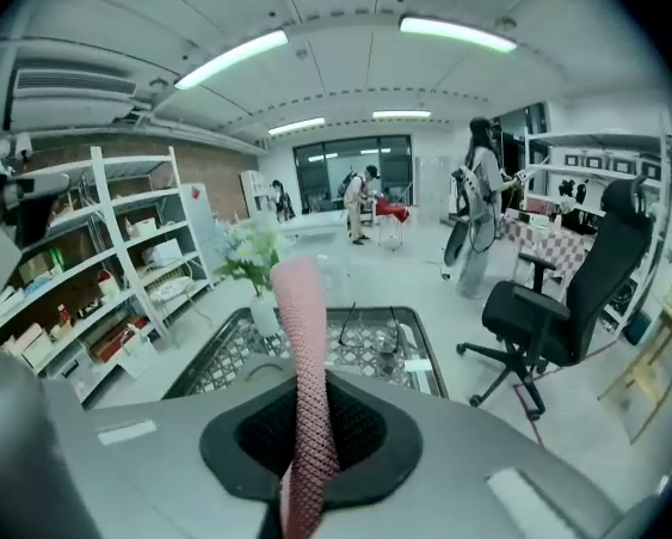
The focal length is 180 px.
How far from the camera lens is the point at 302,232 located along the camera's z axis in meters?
1.401

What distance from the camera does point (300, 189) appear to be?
5298 millimetres

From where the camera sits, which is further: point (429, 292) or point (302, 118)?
point (302, 118)

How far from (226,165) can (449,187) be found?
5.756 m

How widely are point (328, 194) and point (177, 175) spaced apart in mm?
4269

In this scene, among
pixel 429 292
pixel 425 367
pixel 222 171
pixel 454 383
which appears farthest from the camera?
pixel 222 171

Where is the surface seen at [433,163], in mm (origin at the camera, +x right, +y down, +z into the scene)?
(2643, -2838, 4221)

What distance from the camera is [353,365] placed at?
1.262ft

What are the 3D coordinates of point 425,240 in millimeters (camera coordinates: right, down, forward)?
(1707, -552, 3284)

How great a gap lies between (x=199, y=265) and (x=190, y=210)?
0.782m

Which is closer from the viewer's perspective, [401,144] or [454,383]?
[454,383]

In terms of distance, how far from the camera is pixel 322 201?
16.457ft

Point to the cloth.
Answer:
(303, 362)

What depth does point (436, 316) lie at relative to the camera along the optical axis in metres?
1.431

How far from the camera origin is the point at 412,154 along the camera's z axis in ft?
15.167

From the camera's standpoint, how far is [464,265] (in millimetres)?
1541

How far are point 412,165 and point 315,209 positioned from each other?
10.518 ft

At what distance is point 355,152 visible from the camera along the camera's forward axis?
4798 millimetres
